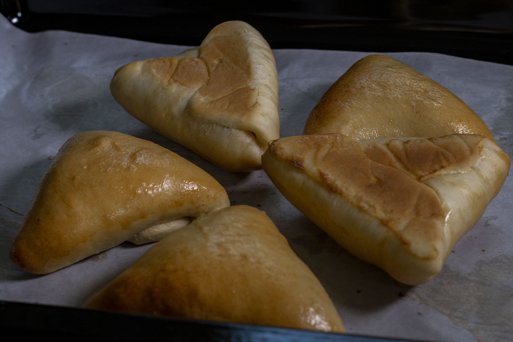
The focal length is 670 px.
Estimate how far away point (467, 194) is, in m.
0.323
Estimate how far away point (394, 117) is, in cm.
39.2
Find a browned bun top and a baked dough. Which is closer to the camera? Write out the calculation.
Browned bun top: at (108, 198), depth ≈ 33.7 cm
Baked dough: at (224, 277), depth ≈ 29.1 cm
Comparison: 29.1 < 33.7
Closer to the camera: baked dough
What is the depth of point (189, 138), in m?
0.400
